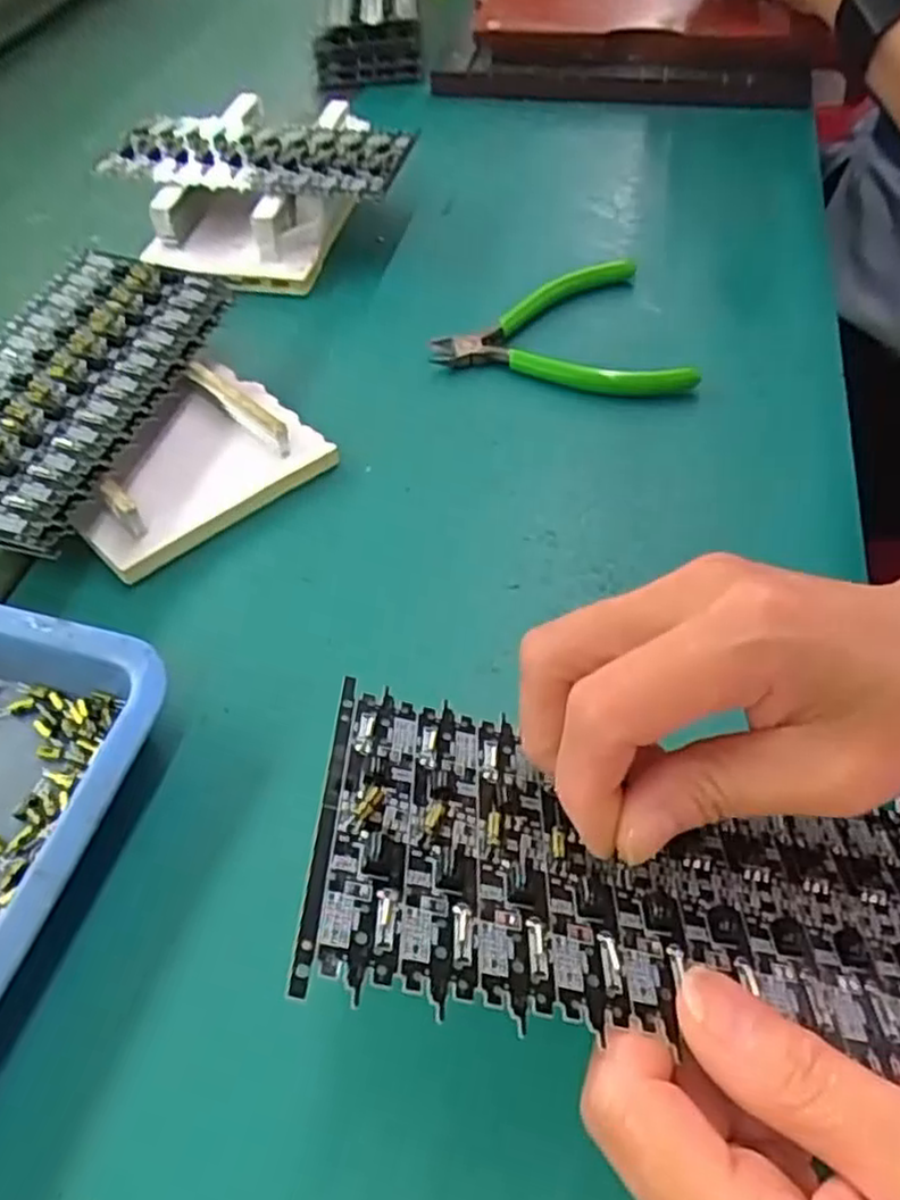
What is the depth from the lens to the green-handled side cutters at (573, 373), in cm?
38.1
